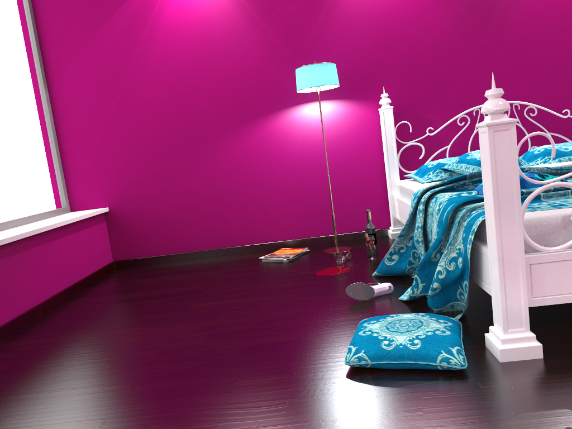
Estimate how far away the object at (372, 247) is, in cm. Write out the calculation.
Edges: (370, 234), (373, 260)
Physical size ≈ 16.6 cm
Apparent size = sqrt((373 - 370)^2 + (260 - 234)^2) = 26 px
Focal length ≈ 500 px
Distance = focal length * physical size / apparent size = 500 * 16.6 / 26 = 319.2 cm
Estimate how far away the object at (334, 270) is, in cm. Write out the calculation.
Edges: (316, 274), (349, 267)
Physical size ≈ 20.7 cm
Apparent size = sqrt((349 - 316)^2 + (274 - 267)^2) = 34 px
Distance = focal length * physical size / apparent size = 500 * 20.7 / 34 = 304.4 cm
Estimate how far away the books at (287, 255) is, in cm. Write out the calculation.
Edges: (259, 258), (309, 250)
Physical size ≈ 38.1 cm
Apparent size = sqrt((309 - 259)^2 + (258 - 250)^2) = 51 px
Distance = focal length * physical size / apparent size = 500 * 38.1 / 51 = 373.5 cm
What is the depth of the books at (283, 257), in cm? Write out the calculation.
Edges: (259, 258), (301, 255)
Physical size ≈ 31.3 cm
Apparent size = sqrt((301 - 259)^2 + (258 - 255)^2) = 42 px
Distance = focal length * physical size / apparent size = 500 * 31.3 / 42 = 372.6 cm
